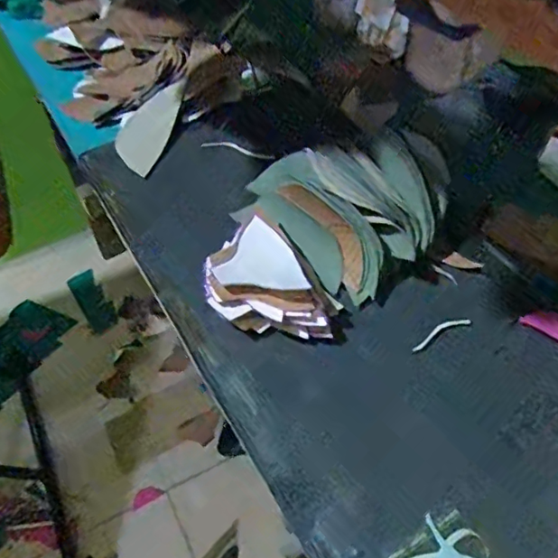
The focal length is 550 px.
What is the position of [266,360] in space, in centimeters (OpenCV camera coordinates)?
(-0.9, 5.7, 37.9)

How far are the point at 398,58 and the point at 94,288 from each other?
900 mm

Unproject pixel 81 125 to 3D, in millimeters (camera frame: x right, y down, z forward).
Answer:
(-205, -160, 566)

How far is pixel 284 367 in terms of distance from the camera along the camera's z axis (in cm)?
37.7

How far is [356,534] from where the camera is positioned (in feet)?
0.992

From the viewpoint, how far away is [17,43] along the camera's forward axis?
2.588 ft

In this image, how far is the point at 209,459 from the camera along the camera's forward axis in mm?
971

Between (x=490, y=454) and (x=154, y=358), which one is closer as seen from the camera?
(x=490, y=454)

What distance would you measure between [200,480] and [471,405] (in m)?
0.718

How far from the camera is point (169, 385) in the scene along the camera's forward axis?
3.639 ft

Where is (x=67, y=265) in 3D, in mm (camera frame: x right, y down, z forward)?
(-495, -31, 1269)

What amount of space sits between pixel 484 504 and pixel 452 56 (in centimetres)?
44.1

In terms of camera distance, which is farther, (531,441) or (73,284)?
(73,284)

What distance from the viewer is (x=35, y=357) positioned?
1.187 metres

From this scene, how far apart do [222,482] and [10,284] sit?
0.700 m

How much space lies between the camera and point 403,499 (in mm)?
315

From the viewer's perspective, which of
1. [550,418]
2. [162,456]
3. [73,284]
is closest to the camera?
[550,418]

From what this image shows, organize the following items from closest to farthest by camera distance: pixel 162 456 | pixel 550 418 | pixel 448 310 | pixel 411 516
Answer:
pixel 411 516, pixel 550 418, pixel 448 310, pixel 162 456

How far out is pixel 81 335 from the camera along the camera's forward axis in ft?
4.003

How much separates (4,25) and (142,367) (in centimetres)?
66.5

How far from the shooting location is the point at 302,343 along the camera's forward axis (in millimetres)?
379

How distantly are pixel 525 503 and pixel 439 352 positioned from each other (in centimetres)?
10.4

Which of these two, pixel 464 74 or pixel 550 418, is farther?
pixel 464 74
